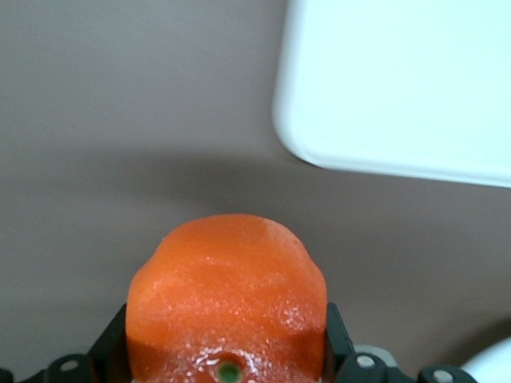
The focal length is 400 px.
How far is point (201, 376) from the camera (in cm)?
12.3
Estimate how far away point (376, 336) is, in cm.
32.3
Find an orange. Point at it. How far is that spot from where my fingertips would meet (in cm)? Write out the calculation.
Where the fingertips would meet: pixel (228, 320), depth ≈ 16.4 cm
Orange: pixel (226, 323), depth ≈ 12.2 cm
Forward = object depth - fingertip depth = 12.2 - 16.4 = -4.2 cm
Right of the fingertips ≈ 0.2 cm
Down from the fingertips ≈ -1.5 cm
Total distance = sqrt(forward^2 + right^2 + down^2) = sqrt((-4.2)^2 + 0.2^2 + (-1.5)^2) = 4.5 cm
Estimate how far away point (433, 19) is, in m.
0.278
